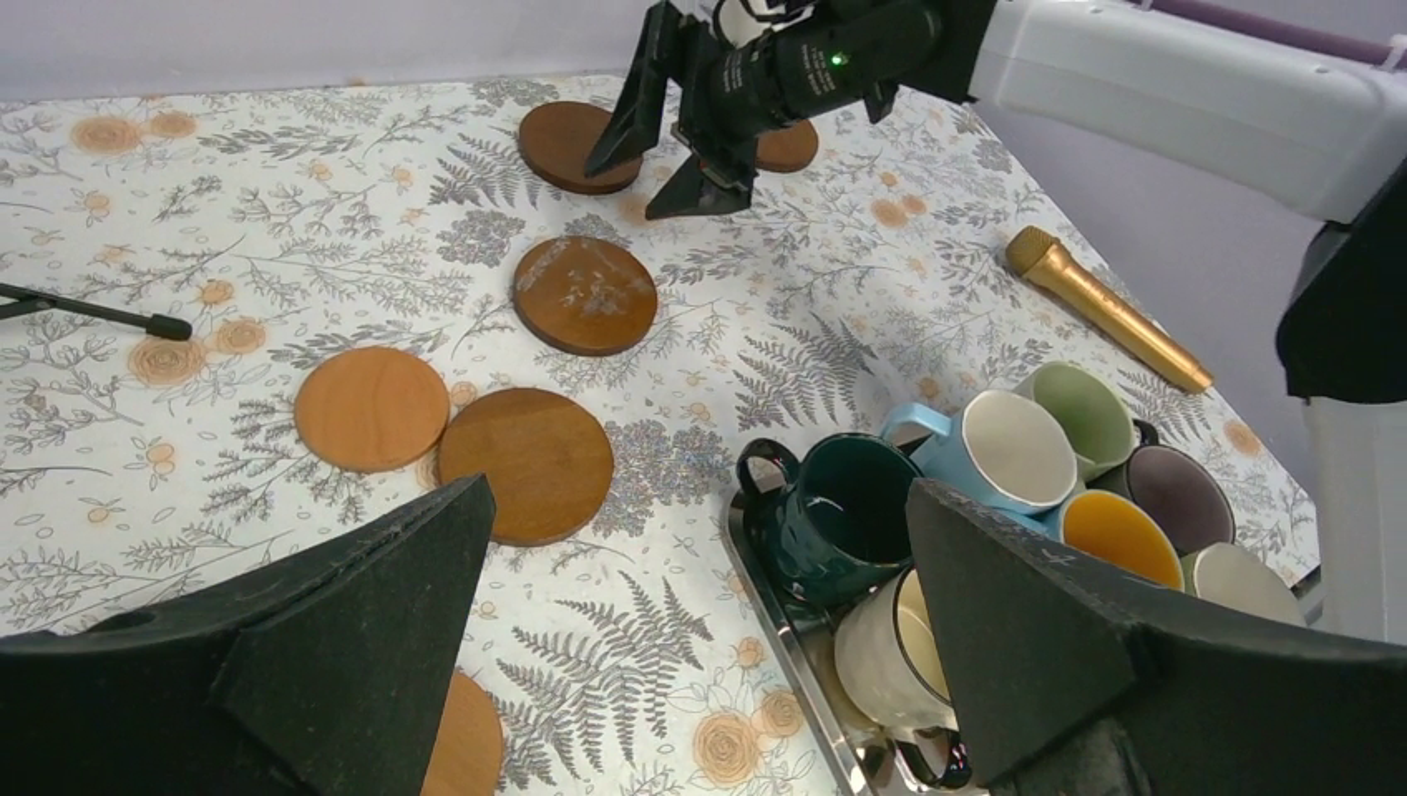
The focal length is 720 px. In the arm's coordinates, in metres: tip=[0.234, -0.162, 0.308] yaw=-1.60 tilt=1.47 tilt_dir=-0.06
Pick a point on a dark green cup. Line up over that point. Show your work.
Dark green cup: at (842, 481)
Spot straight below the gripper: (546, 734)
Offset right in the image: about 0.169 m
Offset up in the image: about 0.157 m
Image right, in the arm's axes = (cos(yaw), sin(yaw)) = (cos(-1.60), sin(-1.60)) = (-0.029, -1.000)
Image up, in the arm's axes = (-sin(yaw), cos(yaw)) = (1.000, -0.029)
Move = offset right * image right + offset up * image up = 0.169 * (-0.029, -1.000) + 0.157 * (1.000, -0.029) = (0.152, -0.174) m
New position = tip + move = (0.234, -0.162) + (0.152, -0.174) = (0.386, -0.336) m
Distance to move = sqrt(0.152^2 + (-0.174)^2) = 0.231 m
Lined up already (within 0.02 m)? 0.231 >= 0.02, so no
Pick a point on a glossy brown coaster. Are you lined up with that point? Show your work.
Glossy brown coaster: at (525, 438)
Spot straight below the gripper: (546, 734)
Offset right in the image: about -0.037 m
Offset up in the image: about 0.173 m
Image right, in the arm's axes = (cos(yaw), sin(yaw)) = (cos(-1.60), sin(-1.60)) = (-0.029, -1.000)
Image up, in the arm's axes = (-sin(yaw), cos(yaw)) = (1.000, -0.029)
Move = offset right * image right + offset up * image up = -0.037 * (-0.029, -1.000) + 0.173 * (1.000, -0.029) = (0.174, 0.032) m
New position = tip + move = (0.234, -0.162) + (0.174, 0.032) = (0.408, -0.130) m
Distance to move = sqrt(0.174^2 + 0.032^2) = 0.177 m
Lined up (within 0.02 m)? 0.177 >= 0.02, so no
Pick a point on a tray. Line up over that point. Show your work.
Tray: at (886, 766)
Spot straight below the gripper: (546, 734)
Offset right in the image: about 0.202 m
Offset up in the image: about -0.009 m
Image right, in the arm's axes = (cos(yaw), sin(yaw)) = (cos(-1.60), sin(-1.60)) = (-0.029, -1.000)
Image up, in the arm's axes = (-sin(yaw), cos(yaw)) = (1.000, -0.029)
Move = offset right * image right + offset up * image up = 0.202 * (-0.029, -1.000) + (-0.009) * (1.000, -0.029) = (-0.015, -0.202) m
New position = tip + move = (0.234, -0.162) + (-0.015, -0.202) = (0.219, -0.364) m
Distance to move = sqrt((-0.015)^2 + (-0.202)^2) = 0.203 m
Lined up already (within 0.02 m)? 0.203 >= 0.02, so no
